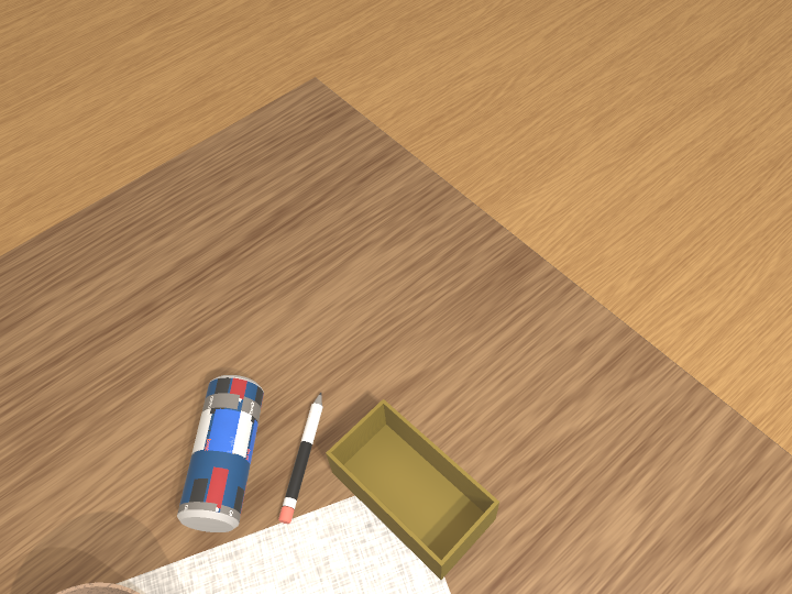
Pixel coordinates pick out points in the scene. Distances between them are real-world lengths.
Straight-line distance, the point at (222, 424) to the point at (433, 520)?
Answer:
approximately 8.2 inches
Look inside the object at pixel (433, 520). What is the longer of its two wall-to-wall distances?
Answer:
approximately 5.1 inches
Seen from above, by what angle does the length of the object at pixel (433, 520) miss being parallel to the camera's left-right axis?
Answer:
approximately 45°
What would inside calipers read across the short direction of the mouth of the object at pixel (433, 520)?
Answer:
approximately 2.6 inches
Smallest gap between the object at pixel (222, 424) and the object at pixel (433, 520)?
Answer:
approximately 2.8 inches
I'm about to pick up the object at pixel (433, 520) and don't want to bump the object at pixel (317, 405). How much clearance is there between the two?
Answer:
approximately 1.0 inches
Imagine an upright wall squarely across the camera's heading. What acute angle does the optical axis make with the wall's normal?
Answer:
approximately 56°
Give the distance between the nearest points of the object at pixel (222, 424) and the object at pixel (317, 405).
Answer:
approximately 1.3 inches
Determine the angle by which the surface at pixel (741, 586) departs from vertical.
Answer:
approximately 90°
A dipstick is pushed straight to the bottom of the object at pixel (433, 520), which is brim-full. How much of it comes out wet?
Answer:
approximately 1.8 inches
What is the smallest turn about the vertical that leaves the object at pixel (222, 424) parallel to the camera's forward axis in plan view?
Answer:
approximately 8°
